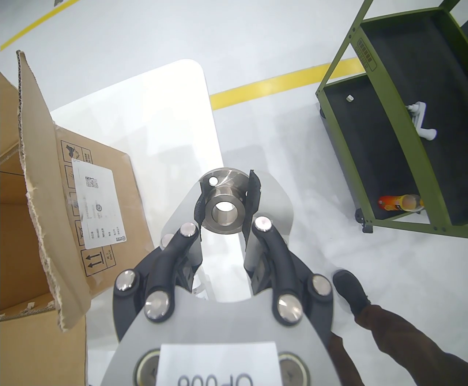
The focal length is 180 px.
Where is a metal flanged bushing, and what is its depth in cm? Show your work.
Location: (225, 184)
Edge pixels: (219, 233), (225, 168)
Span in pixels = √((225 - 219)² + (233 - 168)²) = 65 px
Physical span ≈ 5.0 cm
Depth = focal length · physical span / span in pixels = 180 · 5.0 / 65 = 13.8 cm
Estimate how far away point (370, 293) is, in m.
0.787
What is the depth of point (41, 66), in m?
1.351
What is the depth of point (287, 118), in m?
0.921
